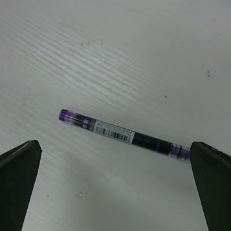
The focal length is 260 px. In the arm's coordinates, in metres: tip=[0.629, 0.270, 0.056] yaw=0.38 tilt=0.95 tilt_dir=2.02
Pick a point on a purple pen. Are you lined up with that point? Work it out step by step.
Purple pen: at (122, 133)
Where the gripper would land, going straight down: (120, 143)
Offset right in the image ≈ 0.003 m
Offset up in the image ≈ 0.007 m
Image right, in the arm's axes = (cos(yaw), sin(yaw)) = (cos(0.38), sin(0.38)) = (0.929, 0.371)
Image up, in the arm's axes = (-sin(yaw), cos(yaw)) = (-0.371, 0.929)
Move = offset right × image right + offset up × image up = 0.003 × (0.929, 0.371) + 0.007 × (-0.371, 0.929) = (0.000, 0.008) m
Target = tip + move = (0.629, 0.270) + (0.000, 0.008) = (0.629, 0.278) m
Distance to move = √(0.000² + 0.008²) = 0.008 m
Lined up (within 0.02 m)? 0.008 < 0.02, so yes
